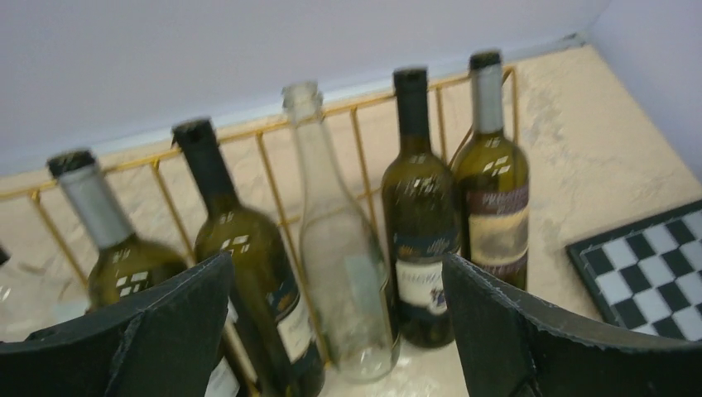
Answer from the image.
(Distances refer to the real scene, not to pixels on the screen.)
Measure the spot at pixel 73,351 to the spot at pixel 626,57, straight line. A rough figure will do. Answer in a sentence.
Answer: A string stretched from the spot at pixel 73,351 to the spot at pixel 626,57 would measure 84 centimeters.
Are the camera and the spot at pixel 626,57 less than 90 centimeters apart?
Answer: Yes.
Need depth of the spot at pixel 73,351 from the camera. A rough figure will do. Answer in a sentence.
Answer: In this image, the depth of the spot at pixel 73,351 is roughly 6 centimeters.
